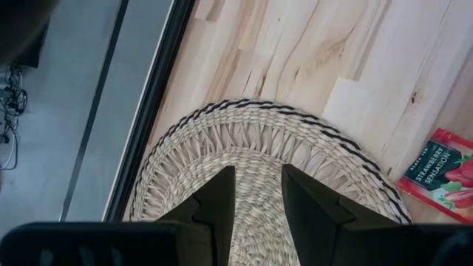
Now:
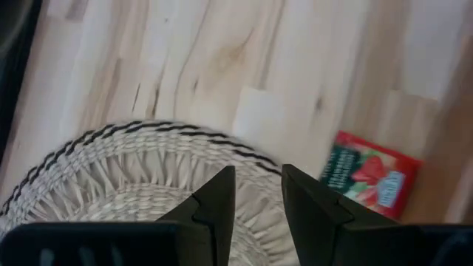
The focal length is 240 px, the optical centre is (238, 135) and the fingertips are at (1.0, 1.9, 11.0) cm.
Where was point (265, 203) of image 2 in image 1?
[344, 180]
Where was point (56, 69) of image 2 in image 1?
[195, 56]
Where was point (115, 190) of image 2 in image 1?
[223, 149]
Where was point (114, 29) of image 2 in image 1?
[238, 26]
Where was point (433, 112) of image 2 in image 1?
out of view
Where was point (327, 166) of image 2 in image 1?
[417, 160]
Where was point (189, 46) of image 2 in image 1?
[295, 40]
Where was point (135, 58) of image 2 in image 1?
[251, 49]
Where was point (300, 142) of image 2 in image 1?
[388, 132]
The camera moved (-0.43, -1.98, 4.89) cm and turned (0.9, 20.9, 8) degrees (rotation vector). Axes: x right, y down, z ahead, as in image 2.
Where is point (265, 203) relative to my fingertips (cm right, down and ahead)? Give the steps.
In image 1: (344, 180)
Lens distortion: small
With the camera's turn undone = (344, 180) rotated by (-0.9, -20.9, -8) degrees = (256, 172)
Disparity in y = 172 - 203 = -31 px
Pixels from centre = 172 - 135 = 37 px
Depth = (focal length · move down - pixels from centre · move ahead) / disparity = (240 · (-1.98) - 37 · 4.89) / (-31) = (-475.2 - 180.93) / (-31) = -656.13 / (-31) = 21.2 cm
Right of the camera = (x - centre x) · depth / focal length = (265 - 238) · 21.2 / 240 = 2.4 cm
Down from the camera = (y - centre y) · depth / focal length = (203 - 135) · 21.2 / 240 = 6.0 cm
From the fingertips = (right, down, depth) - fingertips = (2.4, 6.0, 21.2) - (1.0, 1.9, 11.0) = (1.4, 4.1, 10.2) cm
Is that point where the fingertips would close? no
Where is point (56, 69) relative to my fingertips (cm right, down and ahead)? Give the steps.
In image 1: (195, 56)
Lens distortion: small, but the shift is too small to rely on once the turn is undone
Estimated depth ≈ 24.0 cm
Right of the camera ≈ -18.4 cm
Down from the camera ≈ -6.7 cm
From the fingertips = (right, down, depth) - fingertips = (-18.4, -6.7, 24.0) - (1.0, 1.9, 11.0) = (-19.4, -8.6, 13.0) cm
Is that point where the fingertips would close? no
